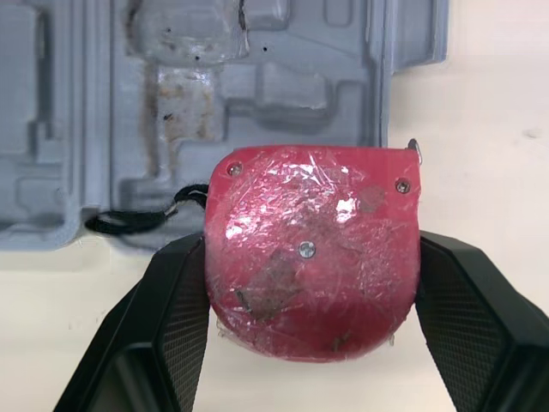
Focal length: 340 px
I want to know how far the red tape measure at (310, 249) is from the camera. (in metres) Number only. 0.086
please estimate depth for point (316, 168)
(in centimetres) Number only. 9.0
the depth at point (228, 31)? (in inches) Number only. 6.3
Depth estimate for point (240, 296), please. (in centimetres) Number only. 8.5
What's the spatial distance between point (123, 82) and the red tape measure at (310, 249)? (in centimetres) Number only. 12.4
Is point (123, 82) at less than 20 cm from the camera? yes
